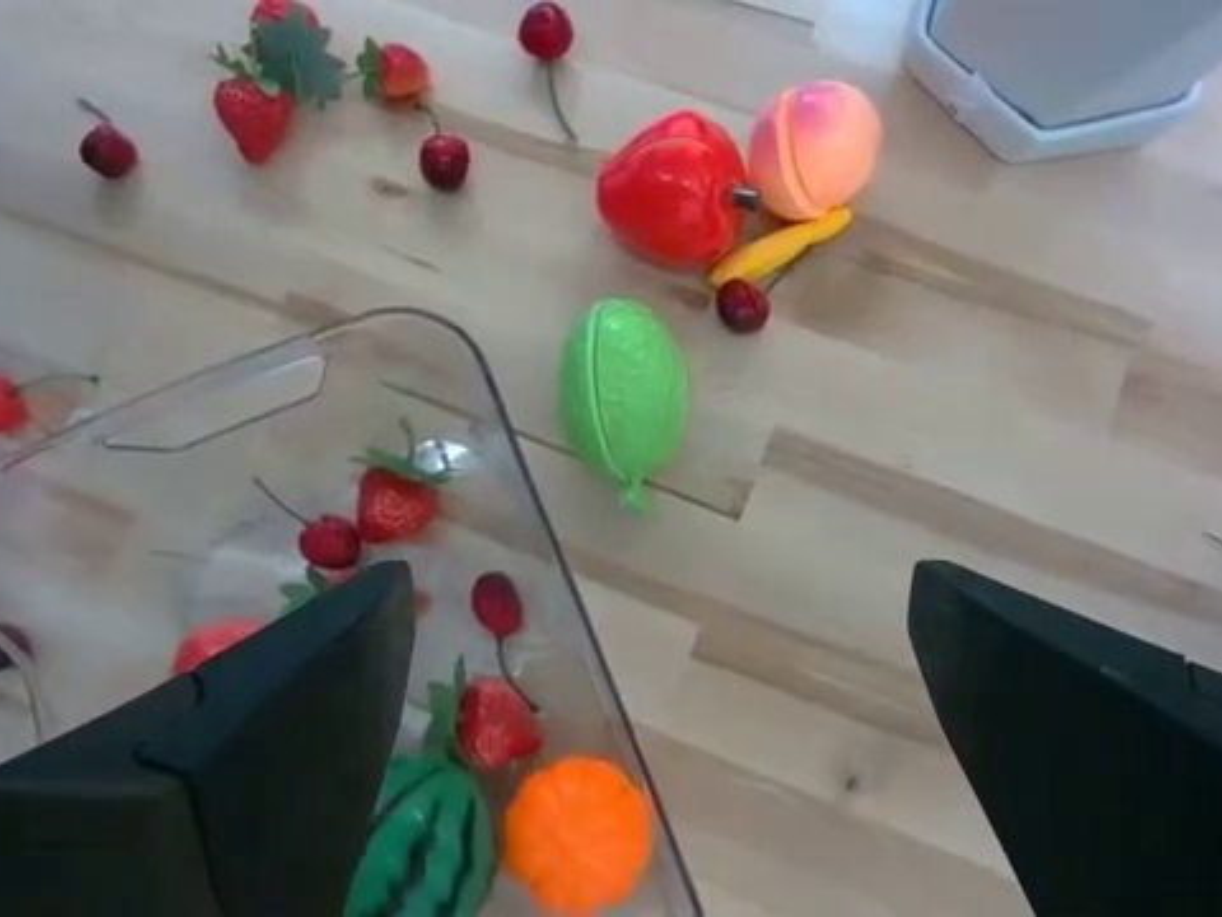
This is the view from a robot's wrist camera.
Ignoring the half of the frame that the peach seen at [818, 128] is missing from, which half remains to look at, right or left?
right
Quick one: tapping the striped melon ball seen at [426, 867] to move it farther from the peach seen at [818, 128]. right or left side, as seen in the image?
right
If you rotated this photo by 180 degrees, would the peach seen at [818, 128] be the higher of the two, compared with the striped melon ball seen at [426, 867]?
no
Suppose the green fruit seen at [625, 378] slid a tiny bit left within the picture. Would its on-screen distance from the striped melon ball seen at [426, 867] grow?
no
